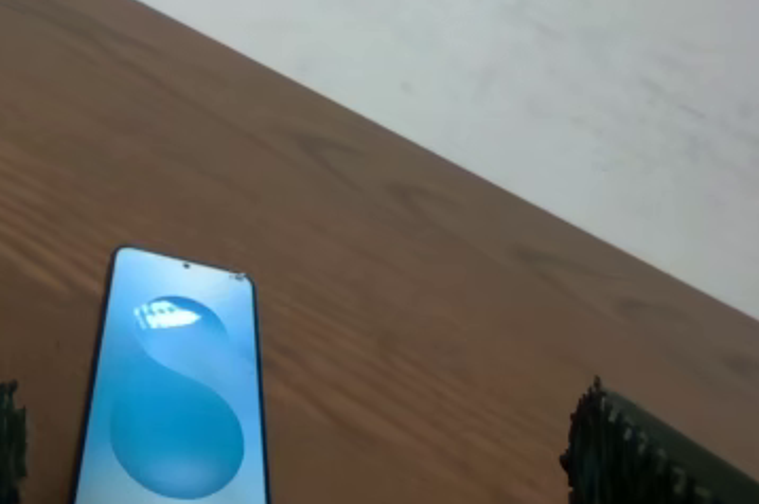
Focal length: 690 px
Q: What lateral offset separates the phone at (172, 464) from the gripper's fingertips? A rough figure will do. Answer in a sentence.
A: Laterally, the phone lies away from the gripper tips by 5 cm left.
Q: What's the along-axis gap between the gripper tips and the phone? A rough figure will do. Answer in a sentence.
A: In the gripper's forward direction, the gap from the tips to the phone measures 12 cm.
Q: Vertical misalignment, gripper frame, to the phone: how much and which way? A rough figure will do. Answer in a sentence.
A: On the wrist cam picture, the phone is away from where the fingers aim, vertically, by 14 cm down.
